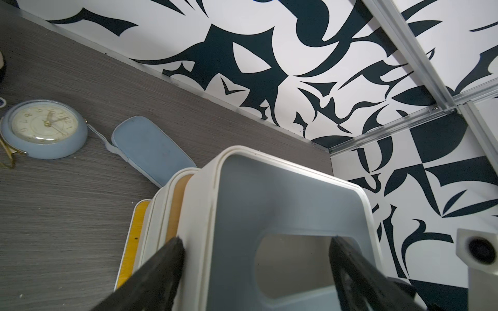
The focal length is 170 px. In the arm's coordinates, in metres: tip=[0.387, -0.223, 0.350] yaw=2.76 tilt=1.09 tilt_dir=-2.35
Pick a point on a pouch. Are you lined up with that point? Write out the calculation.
Pouch: pixel (151, 150)
Where the gripper would land, going straight down: (151, 248)
Gap right in the image ≈ -0.047 m
Gap up in the image ≈ 0.161 m
Image right, in the arm's axes = (cos(yaw), sin(yaw)) = (cos(2.76), sin(2.76)) = (-0.928, 0.372)
Image up, in the arm's axes = (-sin(yaw), cos(yaw)) = (-0.372, -0.928)
Move = gap right × image right + gap up × image up = -0.047 × (-0.928, 0.372) + 0.161 × (-0.372, -0.928) = (-0.016, -0.167) m
New position = tip + move = (0.387, -0.223) + (-0.016, -0.167) = (0.371, -0.390) m
Distance to move = √((-0.016)² + (-0.167)²) = 0.168 m
Lined up (within 0.02 m)? 0.168 ≥ 0.02, so no
